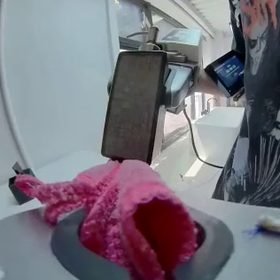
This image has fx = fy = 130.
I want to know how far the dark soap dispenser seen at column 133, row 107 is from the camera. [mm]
139 millimetres
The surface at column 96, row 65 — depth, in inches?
41.0 inches
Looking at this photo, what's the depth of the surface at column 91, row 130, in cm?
115.1 centimetres
